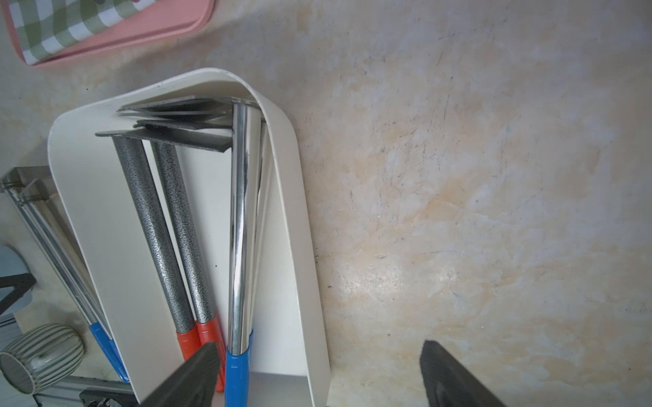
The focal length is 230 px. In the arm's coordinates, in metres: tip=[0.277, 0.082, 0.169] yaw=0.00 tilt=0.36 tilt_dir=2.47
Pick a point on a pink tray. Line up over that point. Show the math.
Pink tray: at (173, 17)
Where the gripper would land: (365, 228)
Error right in the picture ~ -0.209 m
Error up in the picture ~ 0.201 m
Picture right, in the arm's axes = (cos(yaw), sin(yaw)) = (cos(0.00), sin(0.00)) = (1.000, 0.000)
Picture up, in the arm's axes = (-sin(yaw), cos(yaw)) = (0.000, 1.000)
Move = error right * picture right + error up * picture up = -0.209 * (1.000, 0.000) + 0.201 * (0.000, 1.000) = (-0.209, 0.201) m
New position = tip + move = (0.277, 0.082) + (-0.209, 0.201) = (0.068, 0.283) m
Length of the move = sqrt((-0.209)**2 + 0.201**2) = 0.290 m
Lined up already (within 0.02 m)? 0.290 >= 0.02, so no
